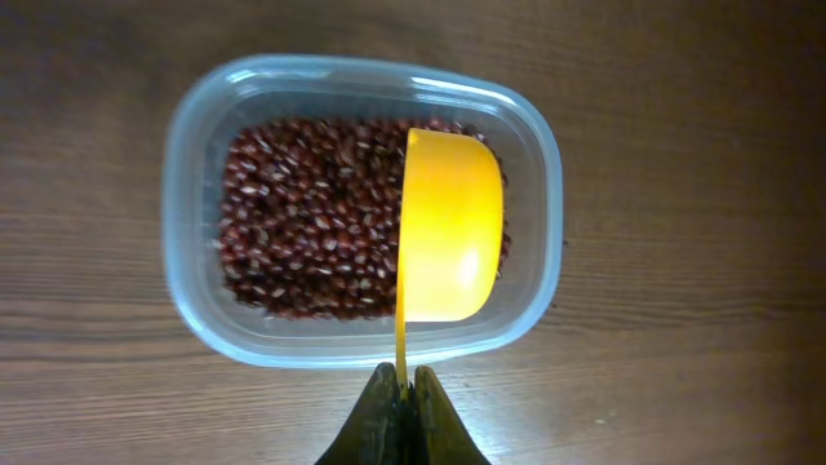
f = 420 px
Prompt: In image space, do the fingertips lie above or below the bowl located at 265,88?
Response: The fingertips appear below the bowl located at 265,88 in the picture.

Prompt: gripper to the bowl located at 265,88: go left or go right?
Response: Left, no doubt.

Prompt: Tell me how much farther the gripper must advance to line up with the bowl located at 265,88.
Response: Roughly 9.2 cm.

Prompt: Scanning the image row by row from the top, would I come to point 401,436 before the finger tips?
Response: No.

